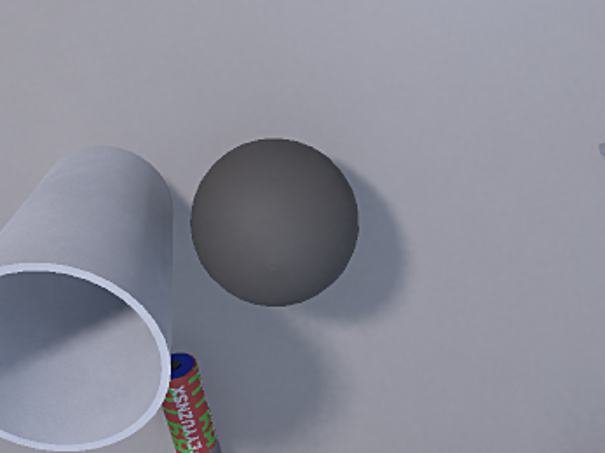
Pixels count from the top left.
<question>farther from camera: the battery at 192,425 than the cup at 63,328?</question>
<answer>Yes.</answer>
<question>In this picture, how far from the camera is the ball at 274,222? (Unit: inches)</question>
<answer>14.7 inches.</answer>
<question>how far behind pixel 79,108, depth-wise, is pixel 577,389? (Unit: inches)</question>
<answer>2.7 inches.</answer>
